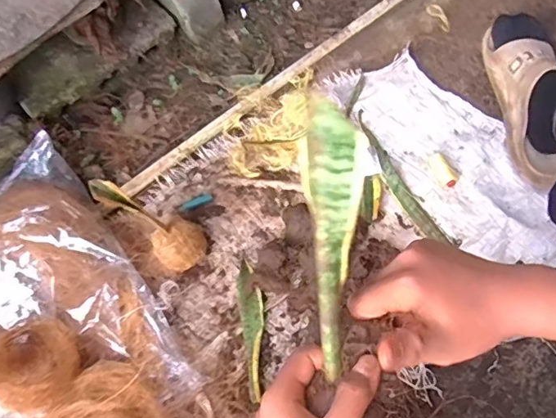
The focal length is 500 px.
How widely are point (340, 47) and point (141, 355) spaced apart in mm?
610

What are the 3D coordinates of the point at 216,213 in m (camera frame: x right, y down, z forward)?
(-0.096, 0.010, 0.830)

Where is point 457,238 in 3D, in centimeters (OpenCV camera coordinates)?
(27.5, 4.5, 74.1)

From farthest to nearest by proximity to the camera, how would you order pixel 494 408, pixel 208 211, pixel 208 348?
pixel 208 211
pixel 208 348
pixel 494 408

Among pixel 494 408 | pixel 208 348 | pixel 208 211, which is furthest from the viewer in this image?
pixel 208 211

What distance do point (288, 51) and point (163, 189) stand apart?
335mm

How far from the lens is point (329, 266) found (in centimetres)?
30.3

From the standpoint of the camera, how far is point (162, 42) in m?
0.94

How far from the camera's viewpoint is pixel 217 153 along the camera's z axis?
870mm

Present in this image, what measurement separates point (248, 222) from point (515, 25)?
524mm

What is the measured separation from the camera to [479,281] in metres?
0.33

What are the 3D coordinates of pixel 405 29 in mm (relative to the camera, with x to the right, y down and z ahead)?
(238, -327, 922)

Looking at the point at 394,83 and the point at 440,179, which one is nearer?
the point at 440,179

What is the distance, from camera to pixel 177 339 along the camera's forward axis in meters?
0.74

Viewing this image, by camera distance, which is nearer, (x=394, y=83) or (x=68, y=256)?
(x=68, y=256)

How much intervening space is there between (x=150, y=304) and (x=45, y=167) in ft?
0.92

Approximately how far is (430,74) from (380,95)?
0.10m

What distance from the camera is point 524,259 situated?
0.71 m

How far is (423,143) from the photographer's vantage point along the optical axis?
0.82 m

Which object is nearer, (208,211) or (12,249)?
(12,249)

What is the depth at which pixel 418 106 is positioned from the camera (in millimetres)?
851

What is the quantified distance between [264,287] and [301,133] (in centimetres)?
27.2

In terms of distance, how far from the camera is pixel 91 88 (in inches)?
35.50
